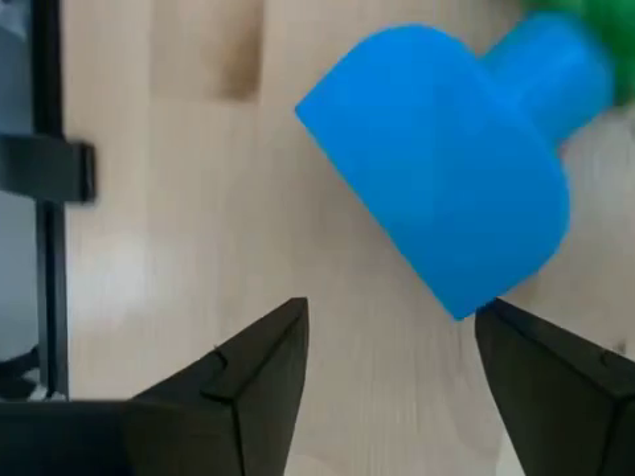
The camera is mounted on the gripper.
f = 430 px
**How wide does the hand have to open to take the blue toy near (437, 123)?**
57 mm

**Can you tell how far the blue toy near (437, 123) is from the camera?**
88 mm

